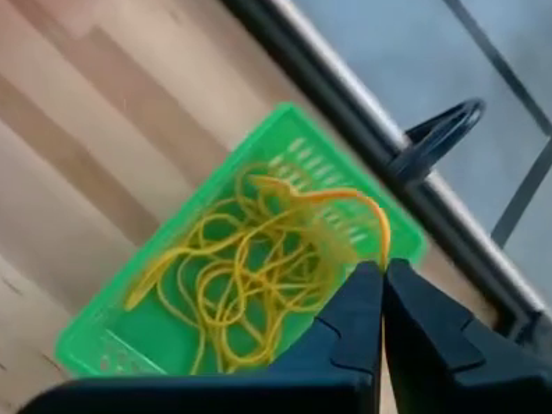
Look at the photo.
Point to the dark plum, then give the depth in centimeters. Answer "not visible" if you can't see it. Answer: not visible
